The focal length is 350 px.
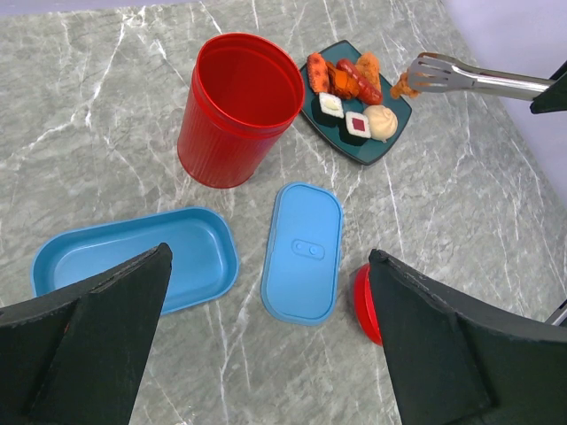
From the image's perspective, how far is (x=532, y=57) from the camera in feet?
2.328

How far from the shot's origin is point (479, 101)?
2.360 feet

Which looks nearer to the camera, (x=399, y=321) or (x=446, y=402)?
(x=446, y=402)

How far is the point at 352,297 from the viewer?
469 mm

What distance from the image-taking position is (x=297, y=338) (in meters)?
0.424

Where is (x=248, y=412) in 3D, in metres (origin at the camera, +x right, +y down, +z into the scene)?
(-0.037, 0.217, 0.379)

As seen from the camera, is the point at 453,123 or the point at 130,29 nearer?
the point at 130,29

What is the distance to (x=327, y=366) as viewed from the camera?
42.8 cm

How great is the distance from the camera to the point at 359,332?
45.8cm

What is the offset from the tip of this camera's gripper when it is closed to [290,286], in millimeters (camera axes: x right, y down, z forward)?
(16, 72, 284)

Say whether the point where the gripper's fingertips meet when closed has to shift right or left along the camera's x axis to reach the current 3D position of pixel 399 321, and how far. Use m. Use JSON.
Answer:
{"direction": "right", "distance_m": 0.043}

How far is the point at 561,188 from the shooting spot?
2.375ft

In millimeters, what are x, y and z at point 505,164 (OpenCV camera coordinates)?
(447, -101, 688)

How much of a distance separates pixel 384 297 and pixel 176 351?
1.012 feet

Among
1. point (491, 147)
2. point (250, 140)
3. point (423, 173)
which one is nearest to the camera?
point (250, 140)

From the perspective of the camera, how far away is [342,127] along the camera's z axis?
1.696ft

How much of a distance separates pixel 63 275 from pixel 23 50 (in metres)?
0.273

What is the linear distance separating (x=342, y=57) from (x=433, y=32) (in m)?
0.304

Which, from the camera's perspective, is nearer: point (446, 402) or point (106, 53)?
point (446, 402)

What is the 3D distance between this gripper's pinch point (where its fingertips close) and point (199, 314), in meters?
0.273

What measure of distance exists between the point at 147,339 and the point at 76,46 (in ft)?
1.464

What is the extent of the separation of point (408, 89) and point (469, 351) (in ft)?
1.628

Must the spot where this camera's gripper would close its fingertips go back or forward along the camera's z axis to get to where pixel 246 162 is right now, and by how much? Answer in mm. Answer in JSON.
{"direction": "forward", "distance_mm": 228}

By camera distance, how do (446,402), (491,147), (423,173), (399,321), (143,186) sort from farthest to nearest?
(491,147) → (423,173) → (143,186) → (399,321) → (446,402)

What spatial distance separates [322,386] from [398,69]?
560 millimetres

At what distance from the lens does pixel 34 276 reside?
0.311m

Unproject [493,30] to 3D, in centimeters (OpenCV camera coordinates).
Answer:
(46.3, -40.4, 75.1)
